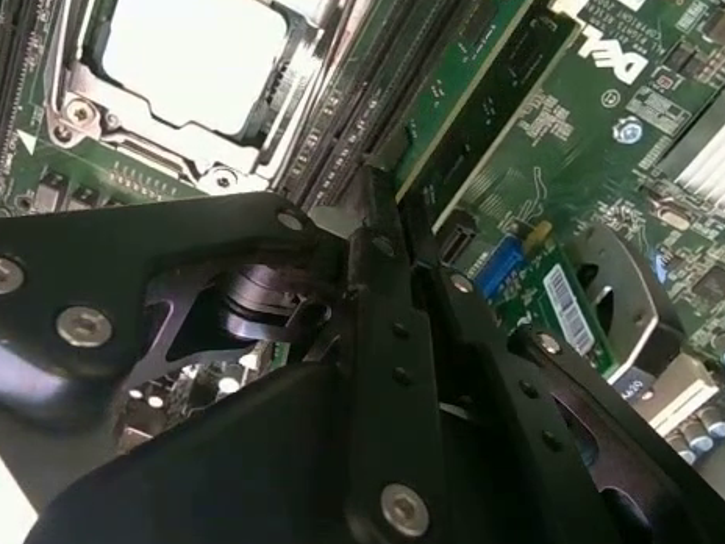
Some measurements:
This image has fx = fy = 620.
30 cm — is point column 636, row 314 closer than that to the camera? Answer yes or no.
Yes.
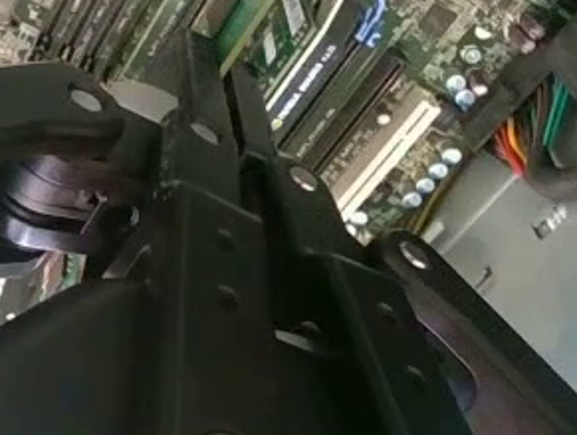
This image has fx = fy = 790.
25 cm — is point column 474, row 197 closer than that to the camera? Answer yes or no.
No.
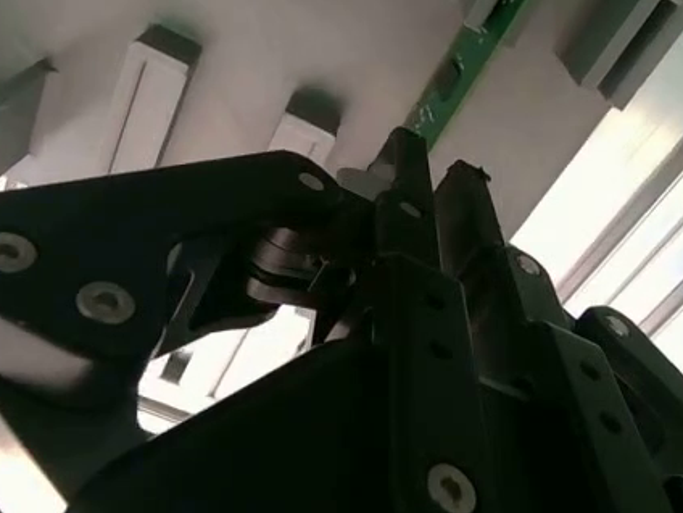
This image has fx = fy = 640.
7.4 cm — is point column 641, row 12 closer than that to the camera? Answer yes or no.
No.
